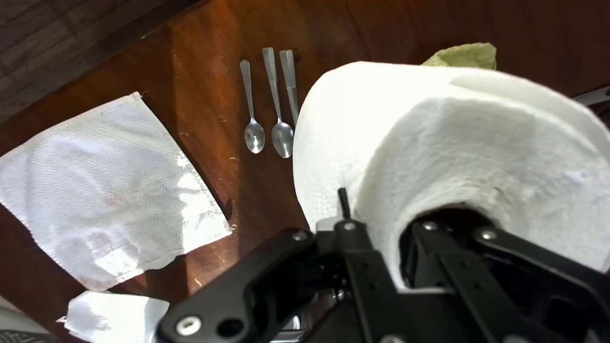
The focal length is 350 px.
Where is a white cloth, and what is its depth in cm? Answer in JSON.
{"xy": [110, 190], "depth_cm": 54.0}
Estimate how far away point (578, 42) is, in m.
0.523
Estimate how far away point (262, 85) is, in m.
0.502
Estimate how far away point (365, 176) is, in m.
0.136
